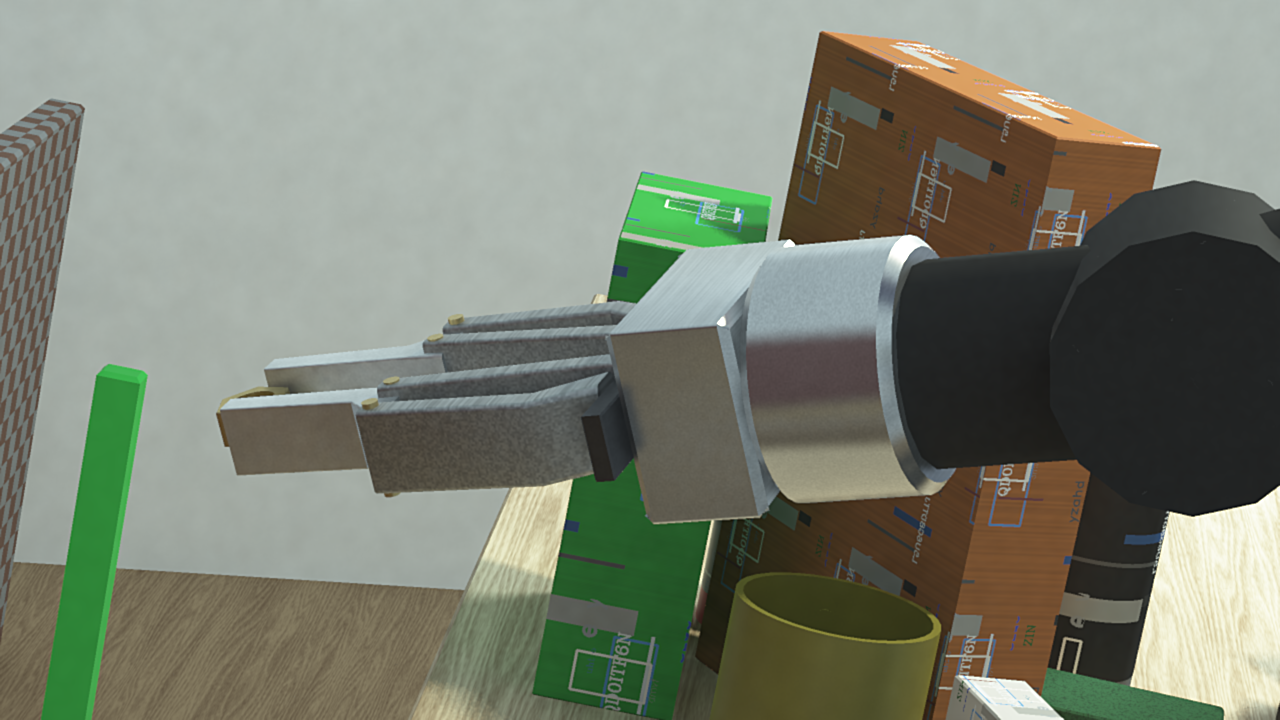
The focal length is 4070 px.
Who is nearer to the camera, the surface at column 442, row 579 or the surface at column 845, row 173? the surface at column 845, row 173
Tell me which of the mug at column 819, row 663 and the surface at column 1070, row 579 is more distant from the lens. the surface at column 1070, row 579
Camera-to-surface at column 443, row 49 range? about 4.8 m
